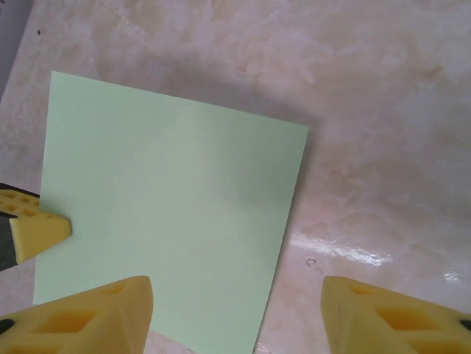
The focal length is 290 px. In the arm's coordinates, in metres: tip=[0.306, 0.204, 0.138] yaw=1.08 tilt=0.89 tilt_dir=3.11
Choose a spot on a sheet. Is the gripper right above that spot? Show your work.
Sheet: pixel (170, 222)
Spot straight below the gripper: (324, 280)
Gap right in the picture ≈ -0.091 m
Gap up in the picture ≈ 0.040 m
Picture right, in the arm's axes = (cos(yaw), sin(yaw)) = (cos(1.08), sin(1.08)) = (0.471, 0.882)
Picture up, in the arm's axes = (-sin(yaw), cos(yaw)) = (-0.882, 0.471)
Move = gap right × picture right + gap up × picture up = -0.091 × (0.471, 0.882) + 0.040 × (-0.882, 0.471) = (-0.078, -0.061) m
Target = tip + move = (0.306, 0.204) + (-0.078, -0.061) = (0.228, 0.143) m
Length of the move = √((-0.078)² + (-0.061)²) = 0.099 m
Lined up (within 0.02 m)? 0.099 ≥ 0.02, so no
